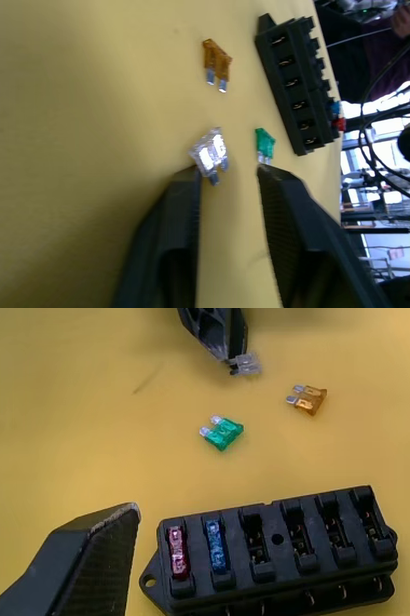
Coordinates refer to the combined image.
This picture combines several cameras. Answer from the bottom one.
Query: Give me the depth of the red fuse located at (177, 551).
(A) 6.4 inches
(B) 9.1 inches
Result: (A)
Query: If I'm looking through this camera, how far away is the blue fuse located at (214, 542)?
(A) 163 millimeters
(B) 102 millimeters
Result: (A)
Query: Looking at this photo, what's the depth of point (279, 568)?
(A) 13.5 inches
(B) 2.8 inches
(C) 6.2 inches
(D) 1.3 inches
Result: (C)
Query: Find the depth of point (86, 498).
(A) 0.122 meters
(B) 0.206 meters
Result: (B)
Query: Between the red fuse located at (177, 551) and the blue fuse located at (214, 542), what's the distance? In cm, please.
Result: 1.4 centimeters
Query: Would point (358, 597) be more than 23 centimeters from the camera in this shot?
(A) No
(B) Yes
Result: (A)
